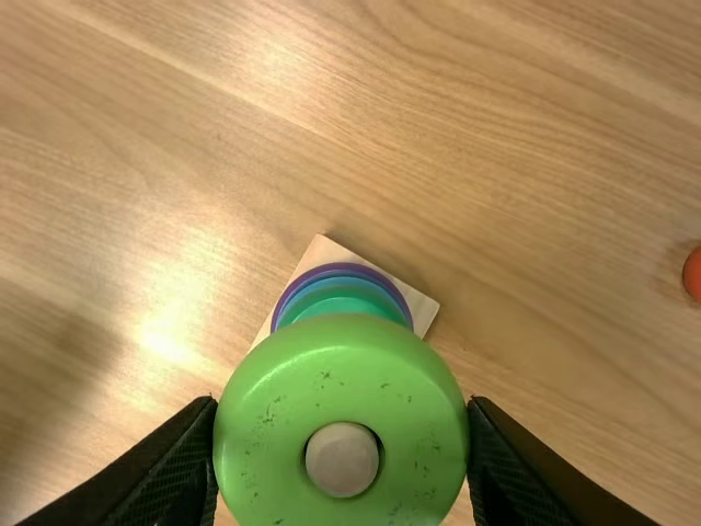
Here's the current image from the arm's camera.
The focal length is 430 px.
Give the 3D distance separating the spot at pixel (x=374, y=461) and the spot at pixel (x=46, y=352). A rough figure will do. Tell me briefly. Approximately 11 inches.
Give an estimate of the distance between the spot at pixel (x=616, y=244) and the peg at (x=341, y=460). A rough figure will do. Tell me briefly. Estimated: 10 inches.
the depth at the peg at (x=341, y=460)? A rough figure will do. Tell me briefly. 3 inches.
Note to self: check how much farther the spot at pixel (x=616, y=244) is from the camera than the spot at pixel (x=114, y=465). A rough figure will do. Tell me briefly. Roughly 8 inches.
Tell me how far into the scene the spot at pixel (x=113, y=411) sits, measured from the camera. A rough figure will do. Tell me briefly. Close to 10 inches.
